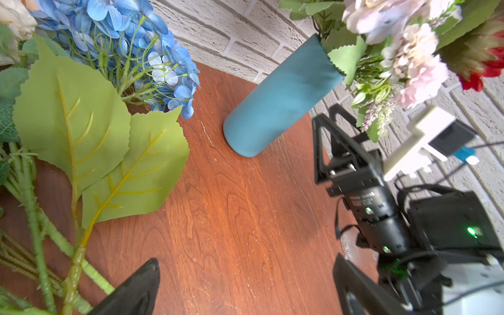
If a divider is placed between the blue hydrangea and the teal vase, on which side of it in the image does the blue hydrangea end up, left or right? left
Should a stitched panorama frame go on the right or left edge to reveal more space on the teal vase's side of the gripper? right
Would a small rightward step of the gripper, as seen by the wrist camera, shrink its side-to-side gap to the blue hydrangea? no
